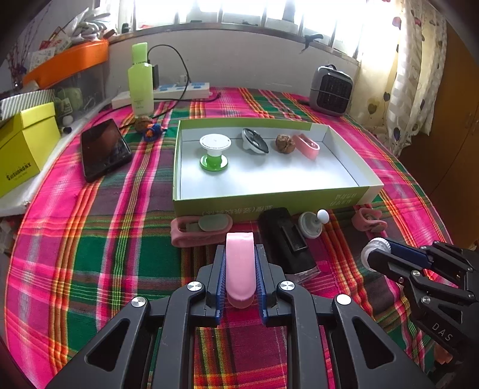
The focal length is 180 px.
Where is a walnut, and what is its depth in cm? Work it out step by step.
Position in the image: (283, 144)
Edge pixels: (275, 144), (295, 144)
Apparent size = 295 − 275 = 20 px
Physical size ≈ 2.7 cm
Depth = focal length × physical size ÷ apparent size = 180 × 2.7 ÷ 20 = 24.3 cm
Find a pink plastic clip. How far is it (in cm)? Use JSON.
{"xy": [240, 269], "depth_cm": 10.5}
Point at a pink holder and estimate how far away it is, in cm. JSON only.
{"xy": [201, 232], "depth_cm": 13.4}
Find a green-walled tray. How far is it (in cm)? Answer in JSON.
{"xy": [269, 200], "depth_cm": 14.9}
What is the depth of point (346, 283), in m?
0.13
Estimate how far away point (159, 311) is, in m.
0.07
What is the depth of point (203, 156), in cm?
21.4
